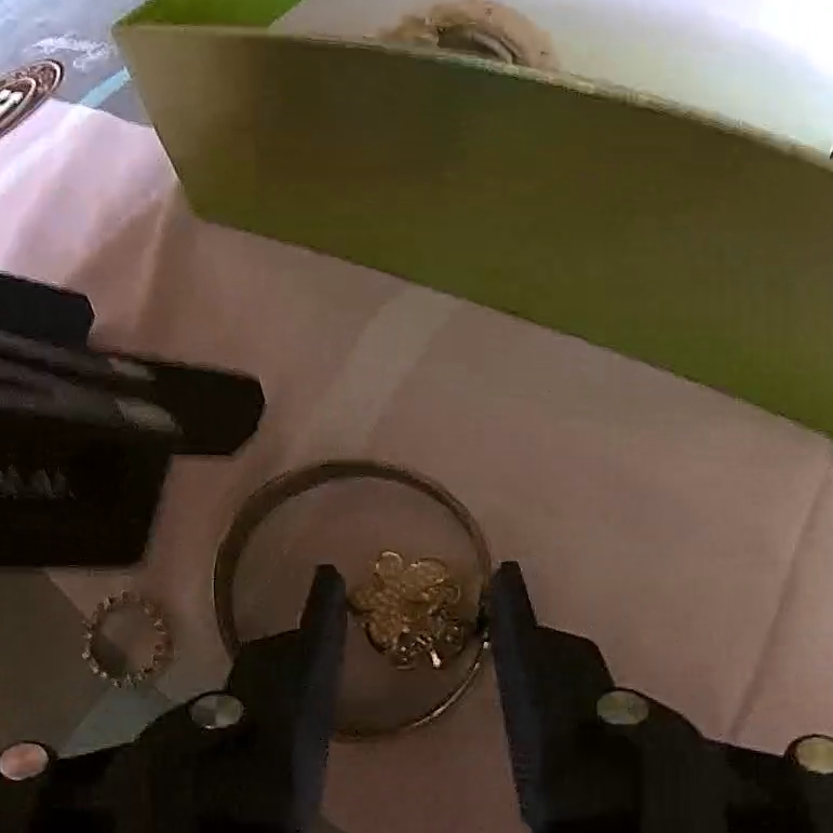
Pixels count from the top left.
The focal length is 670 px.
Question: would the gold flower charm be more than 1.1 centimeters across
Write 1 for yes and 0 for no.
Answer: 1

